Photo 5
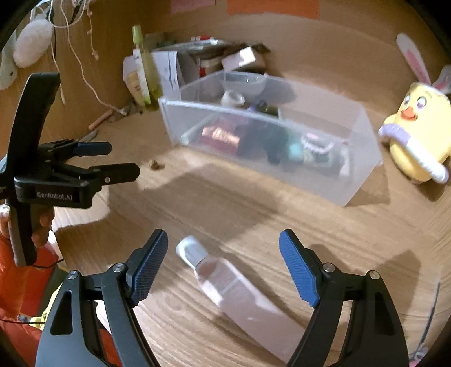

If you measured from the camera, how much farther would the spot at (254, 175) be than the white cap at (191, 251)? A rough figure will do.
7 cm
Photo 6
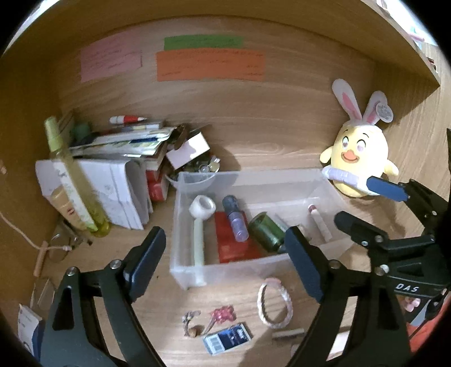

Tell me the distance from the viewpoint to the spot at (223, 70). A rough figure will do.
28 cm
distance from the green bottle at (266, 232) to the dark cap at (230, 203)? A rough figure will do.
8 cm
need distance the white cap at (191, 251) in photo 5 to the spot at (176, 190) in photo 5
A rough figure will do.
9 cm
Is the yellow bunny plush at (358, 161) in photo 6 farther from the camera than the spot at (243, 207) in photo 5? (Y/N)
Y
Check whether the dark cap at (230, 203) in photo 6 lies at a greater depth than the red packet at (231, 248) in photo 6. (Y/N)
Y
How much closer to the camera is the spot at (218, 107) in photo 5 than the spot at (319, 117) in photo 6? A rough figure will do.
19 cm
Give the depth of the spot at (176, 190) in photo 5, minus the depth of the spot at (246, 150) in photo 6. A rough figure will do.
-19 cm
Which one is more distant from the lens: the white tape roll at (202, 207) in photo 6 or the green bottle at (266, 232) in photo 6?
The white tape roll
